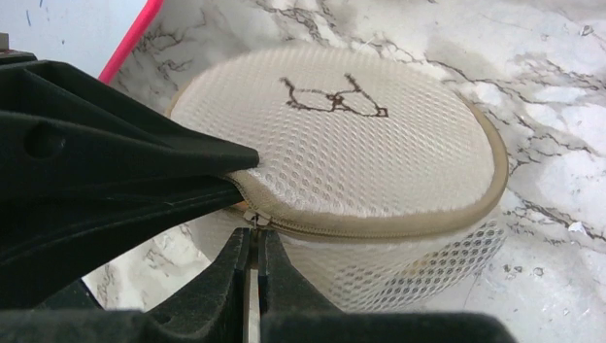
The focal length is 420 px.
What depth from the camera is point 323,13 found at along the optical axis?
0.350m

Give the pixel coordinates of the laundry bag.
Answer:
[346,133]

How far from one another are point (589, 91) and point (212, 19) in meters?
0.296

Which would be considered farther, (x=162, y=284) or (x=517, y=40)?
(x=162, y=284)

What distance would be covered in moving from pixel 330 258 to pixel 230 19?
0.278m

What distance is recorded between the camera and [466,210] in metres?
0.171

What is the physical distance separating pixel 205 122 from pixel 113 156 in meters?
0.081

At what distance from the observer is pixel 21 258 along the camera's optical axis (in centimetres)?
9.2

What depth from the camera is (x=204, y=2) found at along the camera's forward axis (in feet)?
1.250

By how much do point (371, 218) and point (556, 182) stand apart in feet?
0.644

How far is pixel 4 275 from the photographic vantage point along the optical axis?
3.50 inches

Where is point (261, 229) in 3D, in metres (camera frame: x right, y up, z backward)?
(-0.014, -0.020, -0.141)

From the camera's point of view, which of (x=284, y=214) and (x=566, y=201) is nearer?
(x=284, y=214)

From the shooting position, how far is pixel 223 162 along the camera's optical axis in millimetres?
137

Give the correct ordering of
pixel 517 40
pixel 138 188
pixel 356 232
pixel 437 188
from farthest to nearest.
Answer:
1. pixel 517 40
2. pixel 437 188
3. pixel 356 232
4. pixel 138 188

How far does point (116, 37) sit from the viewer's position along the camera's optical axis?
0.233m

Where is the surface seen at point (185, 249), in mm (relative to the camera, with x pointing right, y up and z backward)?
(-101, -66, -350)

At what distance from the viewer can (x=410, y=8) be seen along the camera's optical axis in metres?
0.332
